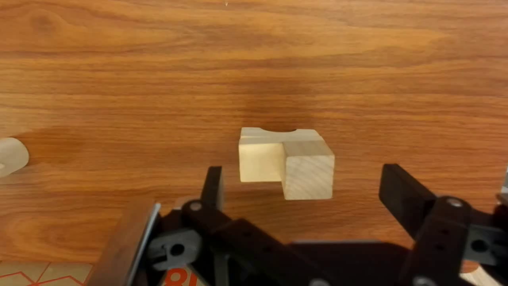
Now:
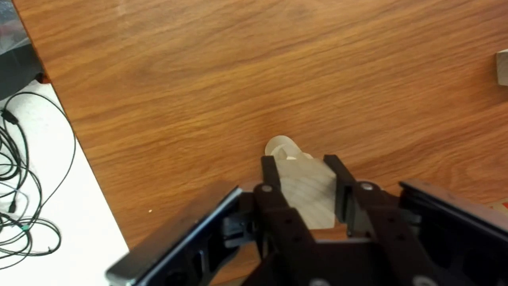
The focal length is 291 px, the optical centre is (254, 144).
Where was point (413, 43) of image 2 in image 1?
[158, 91]
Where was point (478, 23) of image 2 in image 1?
[226, 93]
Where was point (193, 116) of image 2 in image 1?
out of view
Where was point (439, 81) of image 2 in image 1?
[181, 136]
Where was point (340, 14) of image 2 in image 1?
[85, 38]
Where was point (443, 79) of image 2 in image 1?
[186, 136]
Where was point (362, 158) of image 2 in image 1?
[97, 185]
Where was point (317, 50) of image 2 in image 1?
[58, 66]
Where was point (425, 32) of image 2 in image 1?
[172, 84]
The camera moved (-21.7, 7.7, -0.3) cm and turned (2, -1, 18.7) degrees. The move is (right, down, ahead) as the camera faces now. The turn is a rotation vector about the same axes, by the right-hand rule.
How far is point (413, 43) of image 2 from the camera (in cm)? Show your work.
Match in image 1: (158, 91)
Lens distortion: small
Without the rotation = (158, 91) rotated by (-2, 1, -18.7) degrees = (154, 134)
Parallax in x = 154 - 413 = -259 px
Pixels from centre = 154 - 254 = -100 px
Depth = (focal length * move right - pixels from centre * move ahead) / parallax = (291 * (-21.7) - (-100) * (-0.3)) / (-259) = (-6314.7 - 30) / (-259) = -6344.7 / (-259) = 24.5 cm
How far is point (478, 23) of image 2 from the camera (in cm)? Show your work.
Match in image 1: (226, 93)
Lens distortion: small
Without the rotation = (226, 93) rotated by (-2, 1, -18.7) degrees = (218, 114)
Parallax in x = 218 - 478 = -260 px
Pixels from centre = 218 - 254 = -36 px
Depth = (focal length * move right - pixels from centre * move ahead) / parallax = (291 * (-21.7) - (-36) * (-0.3)) / (-260) = (-6314.7 - 10.8) / (-260) = -6325.5 / (-260) = 24.3 cm
